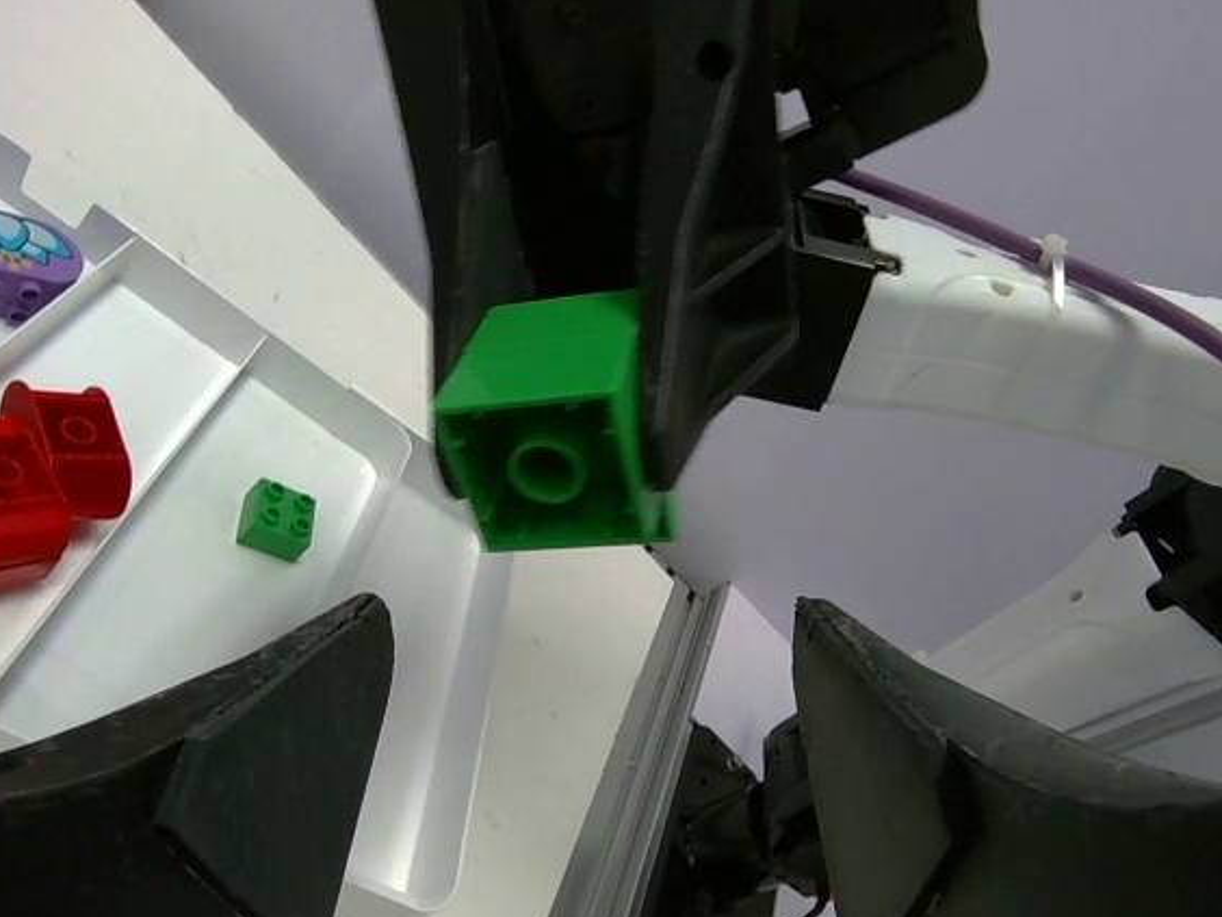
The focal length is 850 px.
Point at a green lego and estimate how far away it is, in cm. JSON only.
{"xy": [536, 408], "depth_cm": 14.6}
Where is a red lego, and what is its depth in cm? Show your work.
Location: (74, 425)
Endpoints: (44, 391), (126, 505)
Span in the image = √((126 − 44)² + (505 − 391)²) = 140 px
Physical span ≈ 5.6 cm
Distance = focal length × physical span / span in the image = 850 × 5.6 / 140 = 34.0 cm
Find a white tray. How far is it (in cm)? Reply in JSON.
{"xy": [154, 599], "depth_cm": 38.4}
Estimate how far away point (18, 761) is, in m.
0.076
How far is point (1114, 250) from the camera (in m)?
0.578
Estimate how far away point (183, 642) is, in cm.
38.3
